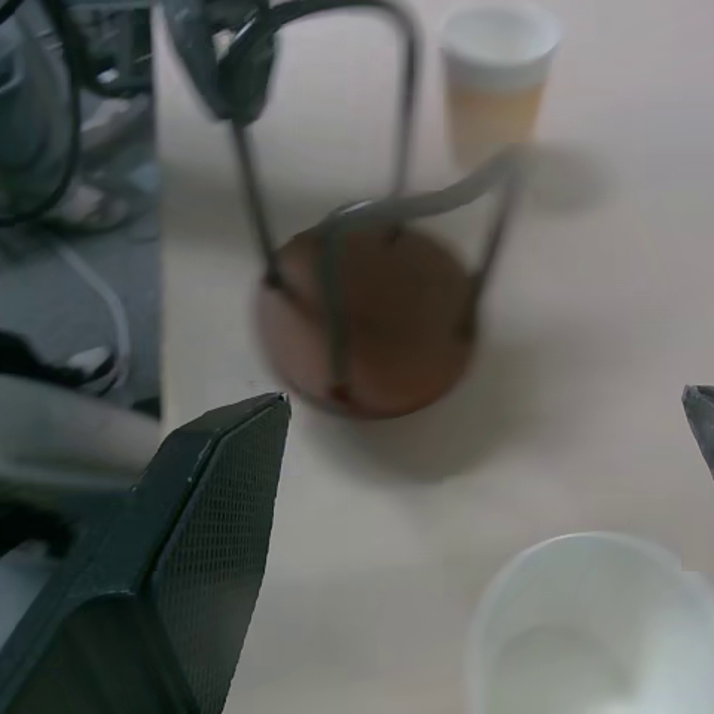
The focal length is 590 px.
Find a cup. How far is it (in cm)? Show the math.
Location: (497, 45)
Opposite edges: (446, 89), (547, 79)
Size in pixels = √((547 - 446)² + (89 - 79)²) = 101 px
Real size ≈ 6.3 cm
Distance from the camera = focal length · real size / size in pixels = 590 · 6.3 / 101 = 36.8 cm
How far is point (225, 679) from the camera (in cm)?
7.0
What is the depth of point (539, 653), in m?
0.229
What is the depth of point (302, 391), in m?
0.269
